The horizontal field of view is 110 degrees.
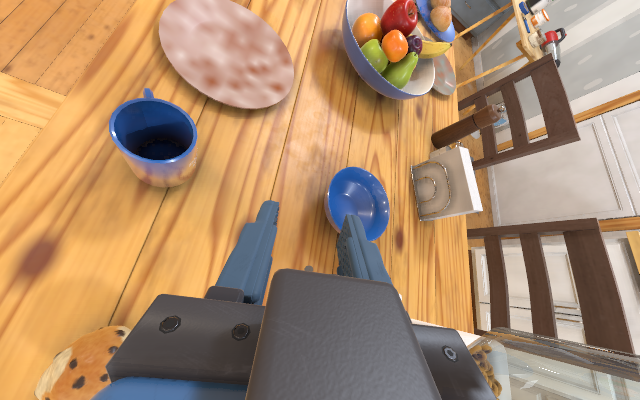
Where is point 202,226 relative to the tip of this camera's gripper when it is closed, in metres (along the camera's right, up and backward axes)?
(-0.167, -0.022, -0.177)

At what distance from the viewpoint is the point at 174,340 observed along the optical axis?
5.5cm

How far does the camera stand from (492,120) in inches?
22.03

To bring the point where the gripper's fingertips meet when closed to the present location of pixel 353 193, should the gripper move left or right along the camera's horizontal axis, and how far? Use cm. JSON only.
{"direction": "right", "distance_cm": 7.8}

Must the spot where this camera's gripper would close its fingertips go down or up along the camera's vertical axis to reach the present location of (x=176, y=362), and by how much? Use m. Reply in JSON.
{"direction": "down", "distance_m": 0.019}

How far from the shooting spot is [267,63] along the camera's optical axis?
0.457m

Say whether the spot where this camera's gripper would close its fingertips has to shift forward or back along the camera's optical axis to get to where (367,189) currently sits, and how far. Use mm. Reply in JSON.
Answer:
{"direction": "forward", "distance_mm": 313}

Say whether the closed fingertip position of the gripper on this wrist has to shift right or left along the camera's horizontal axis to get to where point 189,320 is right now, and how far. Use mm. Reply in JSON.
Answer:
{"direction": "left", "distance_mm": 27}

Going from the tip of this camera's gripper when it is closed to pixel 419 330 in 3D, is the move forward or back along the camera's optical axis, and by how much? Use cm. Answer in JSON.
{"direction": "back", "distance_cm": 8.5}

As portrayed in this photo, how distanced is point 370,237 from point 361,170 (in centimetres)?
13.0

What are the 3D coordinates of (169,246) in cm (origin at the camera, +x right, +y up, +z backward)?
(-20.6, -6.4, -30.9)

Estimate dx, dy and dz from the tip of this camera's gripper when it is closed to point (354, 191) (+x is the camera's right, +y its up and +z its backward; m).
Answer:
(0.080, 0.035, -0.316)

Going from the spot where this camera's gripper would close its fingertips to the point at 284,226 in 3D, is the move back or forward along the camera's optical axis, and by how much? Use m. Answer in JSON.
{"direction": "forward", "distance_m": 0.239}

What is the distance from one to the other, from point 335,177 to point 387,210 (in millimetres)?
131

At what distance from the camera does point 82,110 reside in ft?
0.981

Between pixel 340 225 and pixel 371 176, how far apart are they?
0.116 metres

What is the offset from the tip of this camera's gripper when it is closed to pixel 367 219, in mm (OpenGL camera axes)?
(105, -23, -307)

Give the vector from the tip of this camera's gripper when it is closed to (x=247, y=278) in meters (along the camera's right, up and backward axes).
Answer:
(-0.021, -0.013, 0.070)

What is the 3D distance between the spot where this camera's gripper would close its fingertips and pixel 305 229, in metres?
0.260

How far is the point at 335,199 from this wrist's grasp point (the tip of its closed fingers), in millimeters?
304
